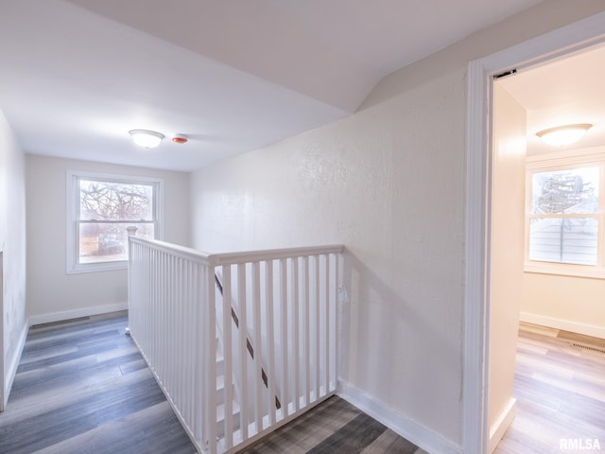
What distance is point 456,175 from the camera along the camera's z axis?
1.43m

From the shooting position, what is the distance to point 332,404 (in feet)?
6.32

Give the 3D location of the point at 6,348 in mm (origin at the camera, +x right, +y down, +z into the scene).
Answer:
(-2175, 892, 2033)

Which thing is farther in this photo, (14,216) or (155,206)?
(155,206)

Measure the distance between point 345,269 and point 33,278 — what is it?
3.81 m

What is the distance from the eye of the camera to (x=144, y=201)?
4.20 m

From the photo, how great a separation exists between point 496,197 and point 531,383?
1821 mm

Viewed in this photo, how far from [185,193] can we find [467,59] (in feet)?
13.7

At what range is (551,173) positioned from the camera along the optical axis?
353 cm

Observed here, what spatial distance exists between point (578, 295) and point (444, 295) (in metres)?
3.08

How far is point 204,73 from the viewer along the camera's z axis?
1.44 m

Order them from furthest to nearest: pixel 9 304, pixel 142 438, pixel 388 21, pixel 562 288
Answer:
1. pixel 562 288
2. pixel 9 304
3. pixel 142 438
4. pixel 388 21

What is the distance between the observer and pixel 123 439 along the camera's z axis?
5.23 feet

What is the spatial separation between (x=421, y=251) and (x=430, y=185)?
1.21 feet

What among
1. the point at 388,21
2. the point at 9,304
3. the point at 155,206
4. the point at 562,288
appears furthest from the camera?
the point at 155,206

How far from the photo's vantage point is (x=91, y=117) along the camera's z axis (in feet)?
6.84

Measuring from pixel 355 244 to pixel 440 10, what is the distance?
1.32 metres

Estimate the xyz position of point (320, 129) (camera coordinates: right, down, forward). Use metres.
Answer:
(0.15, -0.79, 2.22)

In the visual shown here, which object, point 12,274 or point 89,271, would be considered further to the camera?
point 89,271

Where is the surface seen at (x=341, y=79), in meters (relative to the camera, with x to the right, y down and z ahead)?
(0.24, -0.91, 1.71)

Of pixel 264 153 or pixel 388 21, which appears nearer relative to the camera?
pixel 388 21

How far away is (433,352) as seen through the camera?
60.0 inches

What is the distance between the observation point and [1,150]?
1961 mm
